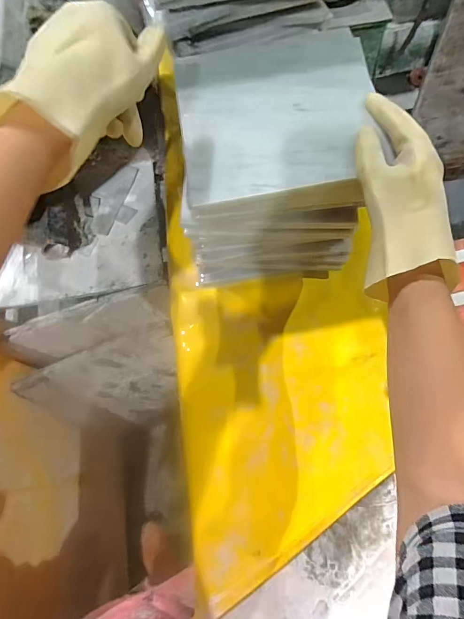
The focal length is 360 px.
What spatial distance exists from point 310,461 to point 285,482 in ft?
0.124

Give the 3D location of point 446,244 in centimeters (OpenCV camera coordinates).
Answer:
(16.4, -5.0, 27.3)

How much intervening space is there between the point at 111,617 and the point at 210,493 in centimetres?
21.0

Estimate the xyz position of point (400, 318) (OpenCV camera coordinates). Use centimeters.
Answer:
(13.5, 0.7, 28.7)

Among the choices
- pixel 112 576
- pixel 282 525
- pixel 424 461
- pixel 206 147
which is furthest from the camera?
pixel 112 576

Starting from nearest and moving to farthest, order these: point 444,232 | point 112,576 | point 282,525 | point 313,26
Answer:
point 444,232 → point 282,525 → point 313,26 → point 112,576

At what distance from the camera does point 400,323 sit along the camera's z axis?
0.939 feet

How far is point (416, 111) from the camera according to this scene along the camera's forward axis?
44.41 inches

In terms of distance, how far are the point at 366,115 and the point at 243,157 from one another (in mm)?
127

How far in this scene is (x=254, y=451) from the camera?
0.435 metres

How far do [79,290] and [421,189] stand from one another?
20.52 inches

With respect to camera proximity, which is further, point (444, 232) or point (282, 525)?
point (282, 525)

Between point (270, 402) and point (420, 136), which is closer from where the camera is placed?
point (420, 136)

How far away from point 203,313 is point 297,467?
0.739ft

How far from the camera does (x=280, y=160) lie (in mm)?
342

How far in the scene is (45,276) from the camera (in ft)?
2.019

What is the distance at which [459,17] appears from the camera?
92.9cm

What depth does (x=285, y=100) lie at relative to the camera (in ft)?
1.227

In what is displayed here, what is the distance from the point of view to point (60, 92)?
21.9 centimetres

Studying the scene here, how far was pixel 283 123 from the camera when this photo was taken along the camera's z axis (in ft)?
1.180

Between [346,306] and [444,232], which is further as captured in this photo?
[346,306]

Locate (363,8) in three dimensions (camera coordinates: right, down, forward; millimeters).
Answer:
(259, -592, 705)

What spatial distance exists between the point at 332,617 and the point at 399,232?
39.5 centimetres
